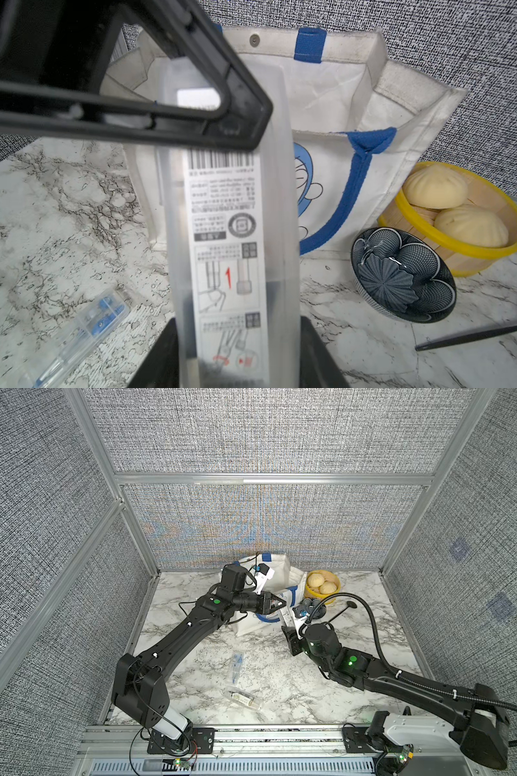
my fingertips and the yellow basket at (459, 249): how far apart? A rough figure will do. About 35 cm.
